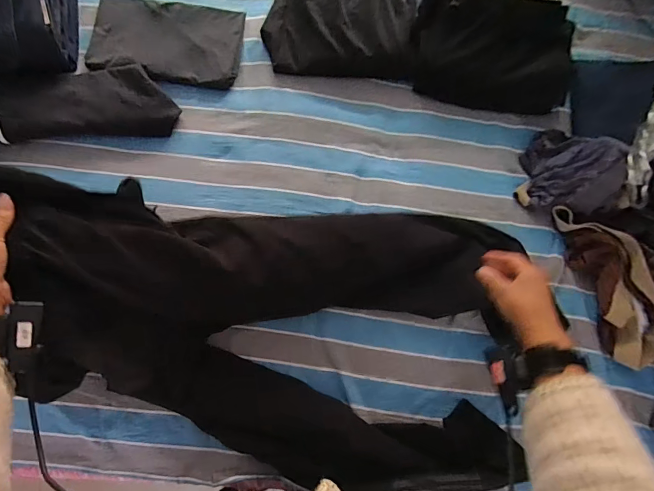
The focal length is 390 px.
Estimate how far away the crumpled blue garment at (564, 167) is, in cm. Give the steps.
Edge pixels: (518, 160), (627, 160)
True size: about 19.7 cm
Apparent size = 627 - 518 = 109 px
Distance = focal length * true size / apparent size = 390 * 19.7 / 109 = 70.5 cm
